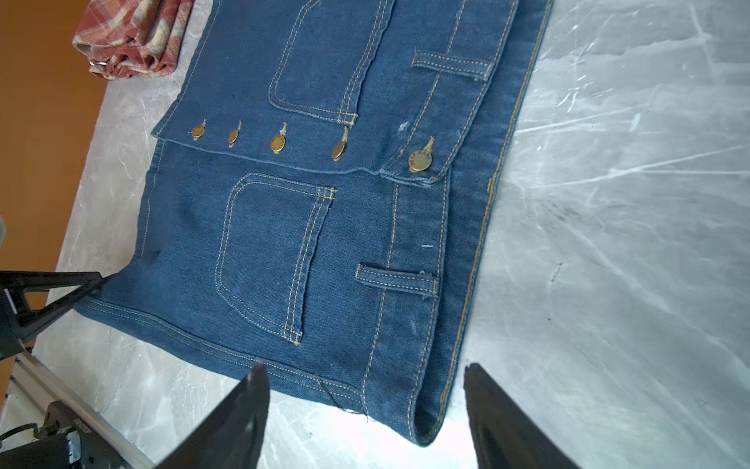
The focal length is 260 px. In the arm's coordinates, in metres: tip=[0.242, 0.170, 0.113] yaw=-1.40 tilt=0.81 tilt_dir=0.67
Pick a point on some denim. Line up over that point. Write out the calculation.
Denim: at (303, 264)
Spot straight below the gripper: (425, 337)
Offset right in the image ≈ -0.099 m
Offset up in the image ≈ 0.049 m
Image right, in the arm's axes = (cos(yaw), sin(yaw)) = (cos(-1.40), sin(-1.40)) = (0.170, -0.985)
Image up, in the arm's axes = (-sin(yaw), cos(yaw)) = (0.985, 0.170)
Move = offset right × image right + offset up × image up = -0.099 × (0.170, -0.985) + 0.049 × (0.985, 0.170) = (0.031, 0.106) m
New position = tip + move = (0.242, 0.170) + (0.031, 0.106) = (0.273, 0.276) m
Distance to move = √(0.031² + 0.106²) = 0.110 m
Lined up already (within 0.02 m)? 0.110 ≥ 0.02, so no
